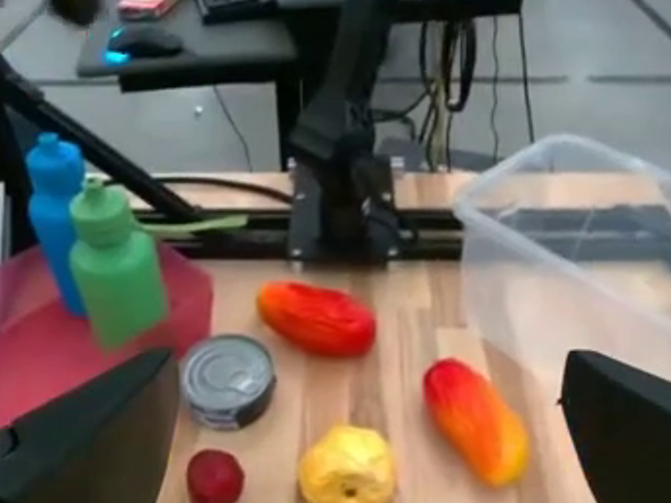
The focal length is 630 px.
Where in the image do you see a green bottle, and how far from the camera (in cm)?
(119, 266), 51.8 cm

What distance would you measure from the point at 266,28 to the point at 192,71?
174 mm

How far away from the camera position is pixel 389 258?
718 millimetres

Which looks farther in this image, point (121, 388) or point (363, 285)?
point (363, 285)

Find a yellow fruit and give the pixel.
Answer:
(348, 472)

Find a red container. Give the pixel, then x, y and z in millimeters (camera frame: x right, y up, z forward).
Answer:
[10, 344], at (-333, -95, 633)

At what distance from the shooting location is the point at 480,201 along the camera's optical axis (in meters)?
0.59

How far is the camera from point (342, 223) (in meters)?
0.72

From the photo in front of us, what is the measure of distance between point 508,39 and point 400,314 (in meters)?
3.14

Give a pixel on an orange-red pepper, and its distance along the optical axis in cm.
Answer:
(474, 418), 51.1 cm

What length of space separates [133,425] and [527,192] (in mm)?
613

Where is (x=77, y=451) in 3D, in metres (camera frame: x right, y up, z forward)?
(-0.029, -0.022, 0.069)

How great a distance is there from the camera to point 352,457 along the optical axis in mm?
460

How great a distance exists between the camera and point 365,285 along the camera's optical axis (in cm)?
70.0

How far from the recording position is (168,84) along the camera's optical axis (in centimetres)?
103.9

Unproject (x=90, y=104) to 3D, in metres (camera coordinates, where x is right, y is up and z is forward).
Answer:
(-1.082, 0.649, 2.771)

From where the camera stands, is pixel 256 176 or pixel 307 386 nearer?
pixel 307 386

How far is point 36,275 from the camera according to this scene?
2.157 ft

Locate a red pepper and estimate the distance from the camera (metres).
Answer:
(316, 318), 0.598 metres

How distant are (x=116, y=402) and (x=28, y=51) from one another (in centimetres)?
356.1

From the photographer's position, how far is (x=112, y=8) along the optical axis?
45.37 inches

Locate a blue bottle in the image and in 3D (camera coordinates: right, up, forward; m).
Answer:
(55,207), at (-0.256, 0.040, 0.571)

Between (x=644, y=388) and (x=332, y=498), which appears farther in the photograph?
(x=332, y=498)
